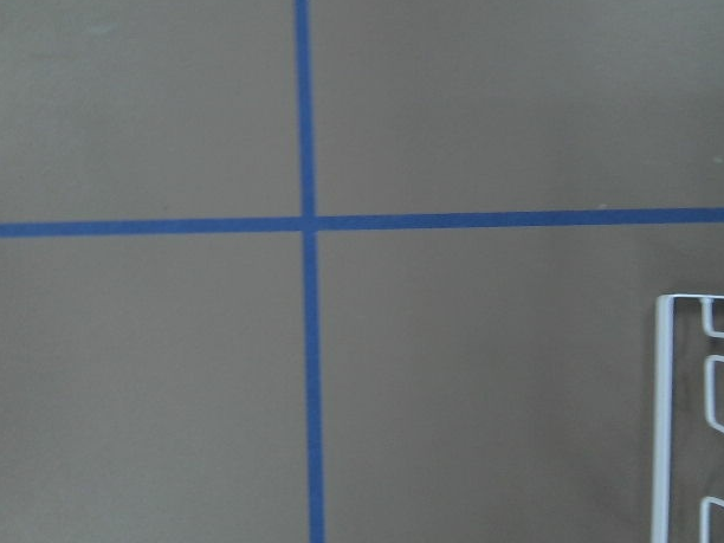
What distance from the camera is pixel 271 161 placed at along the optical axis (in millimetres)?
377

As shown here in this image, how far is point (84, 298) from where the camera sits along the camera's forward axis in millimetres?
375

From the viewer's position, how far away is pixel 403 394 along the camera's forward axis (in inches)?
14.49

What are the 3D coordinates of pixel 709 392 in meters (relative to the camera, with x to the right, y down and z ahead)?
(0.228, 0.079, 0.362)

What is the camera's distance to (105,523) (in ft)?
1.20

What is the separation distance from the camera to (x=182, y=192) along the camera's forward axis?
1.237 ft

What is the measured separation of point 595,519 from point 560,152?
0.24 metres

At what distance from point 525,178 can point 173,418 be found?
11.37 inches

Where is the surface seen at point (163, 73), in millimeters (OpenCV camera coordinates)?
(-138, -138, 382)

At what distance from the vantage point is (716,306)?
365 millimetres

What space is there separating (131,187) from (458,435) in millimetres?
279

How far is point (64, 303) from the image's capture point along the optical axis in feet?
1.23

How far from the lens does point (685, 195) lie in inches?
14.67

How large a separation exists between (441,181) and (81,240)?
25.1 centimetres

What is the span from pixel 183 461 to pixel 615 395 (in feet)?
0.95

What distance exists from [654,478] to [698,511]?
35 millimetres

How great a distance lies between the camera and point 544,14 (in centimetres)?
38.1

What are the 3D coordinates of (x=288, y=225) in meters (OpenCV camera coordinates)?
(-0.051, -0.032, 0.375)
